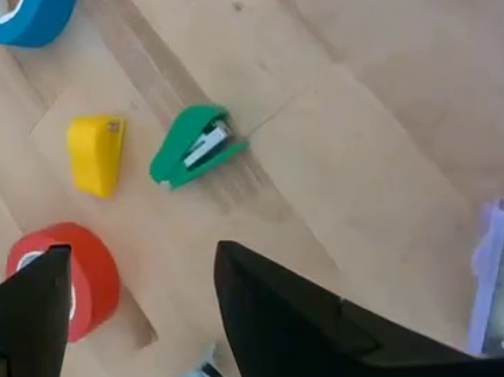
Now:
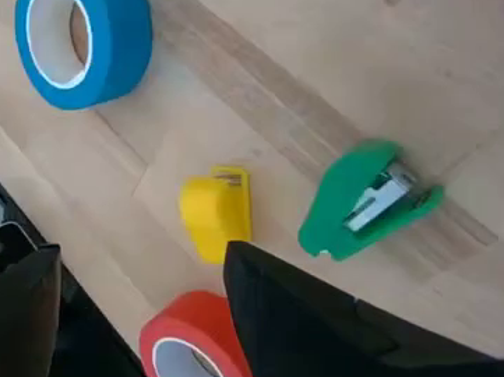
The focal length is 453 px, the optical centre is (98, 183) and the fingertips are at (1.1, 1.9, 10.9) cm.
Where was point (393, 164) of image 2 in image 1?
[220, 120]
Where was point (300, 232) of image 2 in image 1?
[151, 165]
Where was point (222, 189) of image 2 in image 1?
[103, 131]
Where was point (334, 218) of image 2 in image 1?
[175, 155]
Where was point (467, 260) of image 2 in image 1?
[252, 197]
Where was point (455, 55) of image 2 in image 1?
[267, 53]
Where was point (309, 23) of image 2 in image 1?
[187, 12]
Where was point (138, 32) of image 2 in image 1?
out of view
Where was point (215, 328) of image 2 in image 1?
[79, 250]
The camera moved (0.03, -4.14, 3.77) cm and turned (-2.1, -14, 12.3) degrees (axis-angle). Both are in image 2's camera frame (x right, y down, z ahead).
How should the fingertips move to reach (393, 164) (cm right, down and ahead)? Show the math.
Same point in image 1: (220, 120)
Lens distortion: small
With the camera's turn undone = (220, 120) rotated by (2.1, 14, -12.3) degrees = (330, 56)
Parallax in y = 56 - 164 = -108 px
Pixels from centre = 56 - 183 = -127 px
Depth = (focal length * move down - pixels from centre * move ahead) / parallax = (453 * (-4.14) - (-127) * 3.77) / (-108) = (-1875.42 - (-478.79)) / (-108) = -1396.63 / (-108) = 12.9 cm
Right of the camera = (x - centre x) * depth / focal length = (393 - 98) * 12.9 / 453 = 8.4 cm
Down from the camera = (y - centre y) * depth / focal length = (164 - 183) * 12.9 / 453 = -0.5 cm
From the fingertips = (right, down, depth) - fingertips = (8.4, -0.5, 12.9) - (1.1, 1.9, 10.9) = (7.3, -2.4, 2.0) cm
Between the fingers? no
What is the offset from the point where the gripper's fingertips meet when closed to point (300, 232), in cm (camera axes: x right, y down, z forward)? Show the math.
Same point in image 1: (151, 165)
Lens distortion: small
With the camera's turn undone = (151, 165) rotated by (2.1, 14, -12.3) degrees = (261, 123)
Parallax in y = 123 - 232 = -109 px
Pixels from centre = 123 - 183 = -60 px
Depth = (focal length * move down - pixels from centre * move ahead) / parallax = (453 * (-4.14) - (-60) * 3.77) / (-109) = (-1875.42 - (-226.2)) / (-109) = -1649.22 / (-109) = 15.1 cm
Right of the camera = (x - centre x) * depth / focal length = (300 - 98) * 15.1 / 453 = 6.7 cm
Down from the camera = (y - centre y) * depth / focal length = (232 - 183) * 15.1 / 453 = 1.6 cm
From the fingertips = (right, down, depth) - fingertips = (6.7, 1.6, 15.1) - (1.1, 1.9, 10.9) = (5.6, -0.3, 4.2) cm
Between the fingers? no
